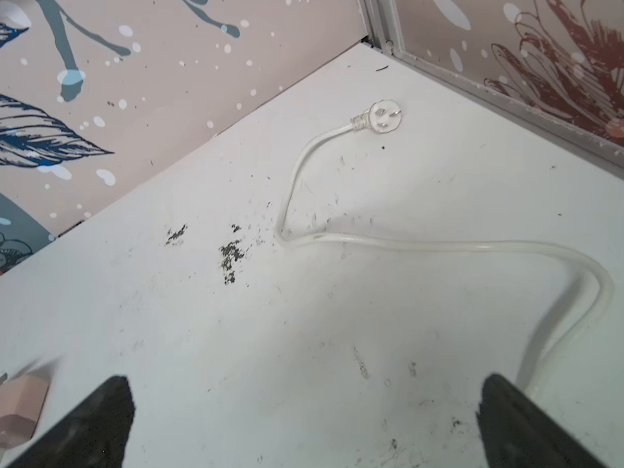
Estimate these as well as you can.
The pinkish-brown blocky plastic plug @ (x=10, y=416) sits 336 millimetres from the gripper's fingertips.
